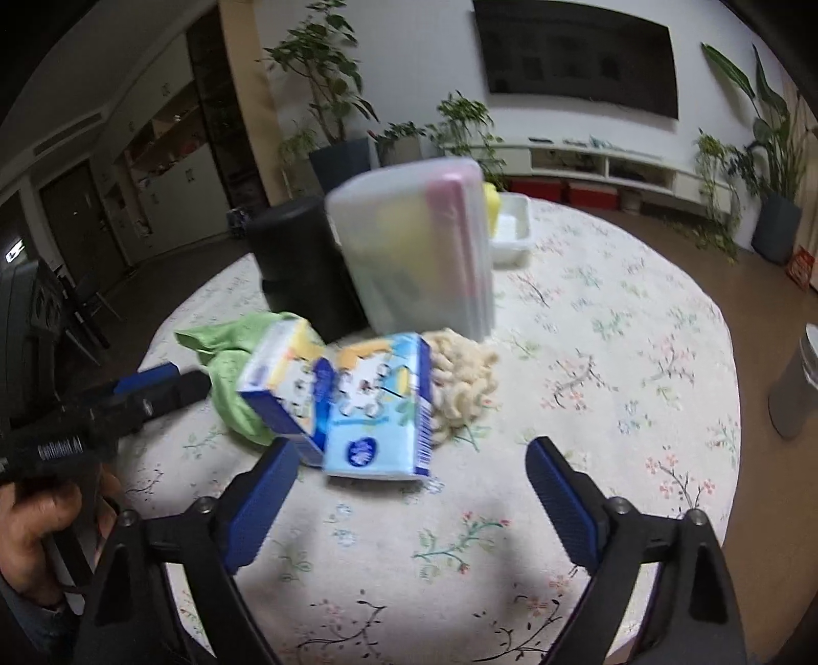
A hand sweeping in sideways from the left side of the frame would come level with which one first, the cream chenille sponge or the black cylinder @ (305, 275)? the black cylinder
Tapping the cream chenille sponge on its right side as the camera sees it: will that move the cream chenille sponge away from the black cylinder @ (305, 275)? no
